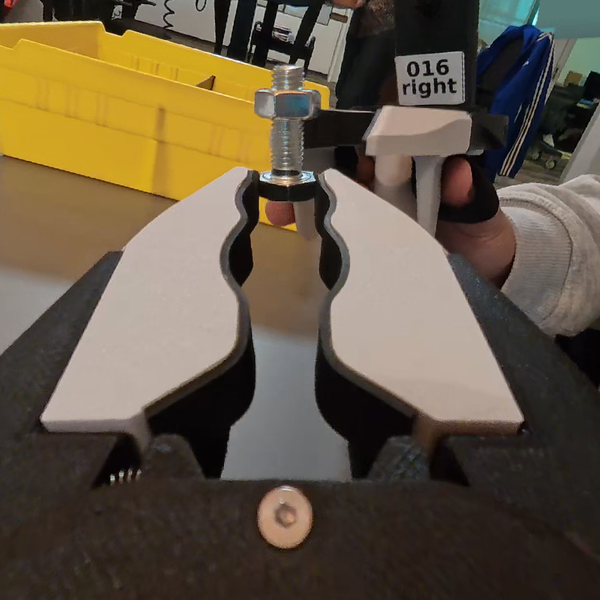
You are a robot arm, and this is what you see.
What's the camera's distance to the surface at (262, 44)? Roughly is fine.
241cm.
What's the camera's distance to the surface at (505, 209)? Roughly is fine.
31cm.
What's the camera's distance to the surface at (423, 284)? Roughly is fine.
9cm.
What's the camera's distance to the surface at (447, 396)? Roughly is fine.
7cm.
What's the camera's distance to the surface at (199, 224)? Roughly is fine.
10cm.
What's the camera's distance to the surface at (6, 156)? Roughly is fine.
37cm.
